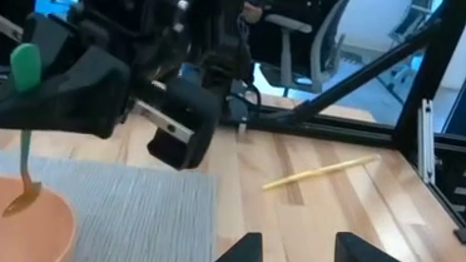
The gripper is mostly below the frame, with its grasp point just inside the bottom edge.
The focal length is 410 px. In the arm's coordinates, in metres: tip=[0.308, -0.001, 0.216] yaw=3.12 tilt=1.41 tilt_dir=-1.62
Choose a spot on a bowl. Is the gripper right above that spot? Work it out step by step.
Bowl: pixel (50, 236)
Going straight down, the gripper lands: below the image
Offset right in the image ≈ -0.167 m
Offset up in the image ≈ 0.187 m
Image right, in the arm's axes = (cos(yaw), sin(yaw)) = (cos(3.12), sin(3.12)) = (-1.000, 0.022)
Image up, in the arm's axes = (-sin(yaw), cos(yaw)) = (-0.022, -1.000)
Move = offset right · image right + offset up · image up = -0.167 · (-1.000, 0.022) + 0.187 · (-0.022, -1.000) = (0.163, -0.191) m
Target = tip + move = (0.308, -0.001) + (0.163, -0.191) = (0.471, -0.192) m
Distance to move = √(0.163² + (-0.191)²) = 0.251 m
Lined up (within 0.02 m)? 0.251 ≥ 0.02, so no
